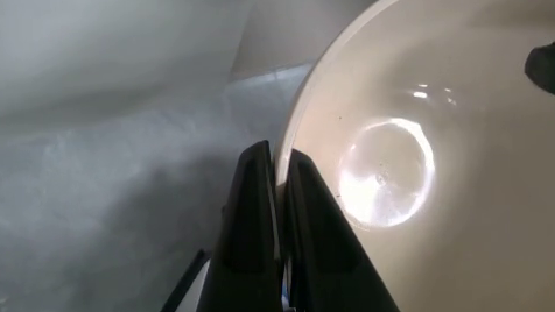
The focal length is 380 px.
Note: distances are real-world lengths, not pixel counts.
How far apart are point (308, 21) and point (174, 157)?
321 mm

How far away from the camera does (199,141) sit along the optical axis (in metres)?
0.674

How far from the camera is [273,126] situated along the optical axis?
28.19 inches

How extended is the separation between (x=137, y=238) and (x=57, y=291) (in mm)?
151

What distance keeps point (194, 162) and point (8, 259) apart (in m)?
0.338

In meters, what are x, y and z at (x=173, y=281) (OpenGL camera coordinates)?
(-0.180, -0.216, -0.635)

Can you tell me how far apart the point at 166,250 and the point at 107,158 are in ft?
0.611

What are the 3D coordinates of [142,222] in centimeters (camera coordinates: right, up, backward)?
(-23.1, -11.5, -63.2)

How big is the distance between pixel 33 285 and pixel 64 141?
24.1cm

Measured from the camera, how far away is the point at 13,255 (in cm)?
57.3

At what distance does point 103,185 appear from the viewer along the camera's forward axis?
0.621 meters

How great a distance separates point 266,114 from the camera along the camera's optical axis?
28.09 inches

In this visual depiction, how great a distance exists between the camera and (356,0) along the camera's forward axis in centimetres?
66.8

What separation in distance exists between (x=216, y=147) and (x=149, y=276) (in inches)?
9.90

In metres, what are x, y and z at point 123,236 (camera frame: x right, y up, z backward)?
(-0.261, -0.137, -0.620)

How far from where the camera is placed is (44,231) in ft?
1.932

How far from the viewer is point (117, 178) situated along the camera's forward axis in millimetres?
629

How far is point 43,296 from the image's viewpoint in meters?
0.577
